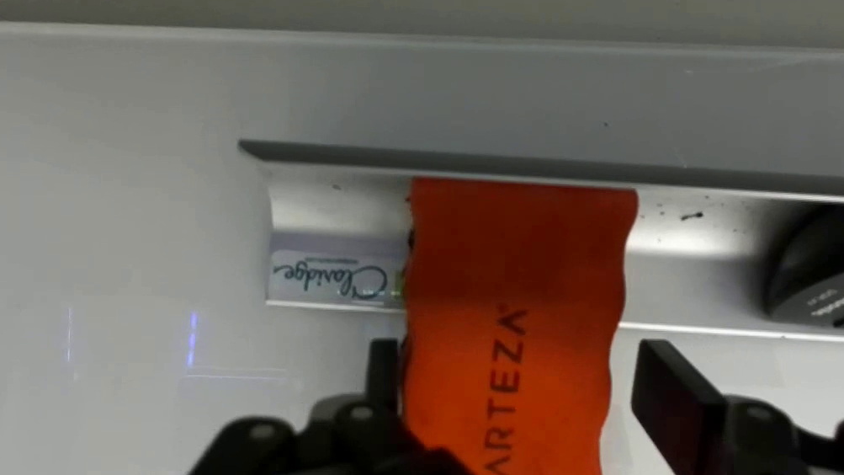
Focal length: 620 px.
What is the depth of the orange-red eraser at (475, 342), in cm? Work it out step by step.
Real size ≈ 5.1 cm
Endpoints: (404, 338), (609, 351)
Apparent size = √((609 − 404)² + (351 − 338)²) = 205 px
Distance = focal length × real size / apparent size = 620 × 5.1 / 205 = 15.4 cm
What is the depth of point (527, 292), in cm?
15.1
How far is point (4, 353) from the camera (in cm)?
21.9
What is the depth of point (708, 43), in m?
0.206
